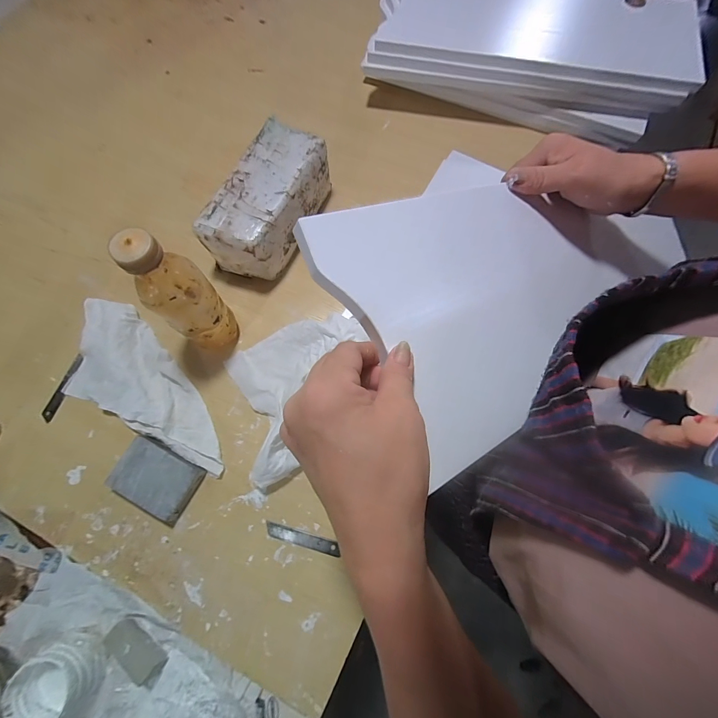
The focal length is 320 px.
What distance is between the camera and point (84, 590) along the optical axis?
40.8 centimetres

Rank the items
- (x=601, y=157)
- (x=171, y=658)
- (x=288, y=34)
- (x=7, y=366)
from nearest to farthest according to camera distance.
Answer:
1. (x=601, y=157)
2. (x=171, y=658)
3. (x=7, y=366)
4. (x=288, y=34)

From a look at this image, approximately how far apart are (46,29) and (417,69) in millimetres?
810

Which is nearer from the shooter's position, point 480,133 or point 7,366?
point 7,366

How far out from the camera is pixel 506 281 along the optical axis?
0.292m

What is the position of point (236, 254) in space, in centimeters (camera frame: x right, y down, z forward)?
(-16.8, -14.4, 44.5)

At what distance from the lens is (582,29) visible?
59.3cm

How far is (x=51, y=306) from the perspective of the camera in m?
0.509

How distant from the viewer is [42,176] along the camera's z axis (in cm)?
58.5

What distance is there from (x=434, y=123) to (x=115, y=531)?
83.3 cm

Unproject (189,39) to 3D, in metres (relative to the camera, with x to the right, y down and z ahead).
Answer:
(-0.352, -0.665, 0.675)

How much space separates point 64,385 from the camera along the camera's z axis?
0.468 meters

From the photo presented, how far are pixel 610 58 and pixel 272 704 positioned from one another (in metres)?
1.171

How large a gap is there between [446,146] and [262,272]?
40.9 centimetres

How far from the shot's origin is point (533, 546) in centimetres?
20.3

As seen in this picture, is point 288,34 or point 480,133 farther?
point 288,34

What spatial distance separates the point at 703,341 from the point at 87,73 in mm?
1044

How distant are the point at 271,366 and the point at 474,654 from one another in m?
0.380

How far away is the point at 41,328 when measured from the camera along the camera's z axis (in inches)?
19.63

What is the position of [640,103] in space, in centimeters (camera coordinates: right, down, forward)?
(46.0, -41.8, 53.1)

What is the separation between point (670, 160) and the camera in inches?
10.53

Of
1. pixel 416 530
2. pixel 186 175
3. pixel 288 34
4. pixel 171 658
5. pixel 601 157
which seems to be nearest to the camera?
pixel 416 530

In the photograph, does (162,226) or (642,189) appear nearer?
(642,189)
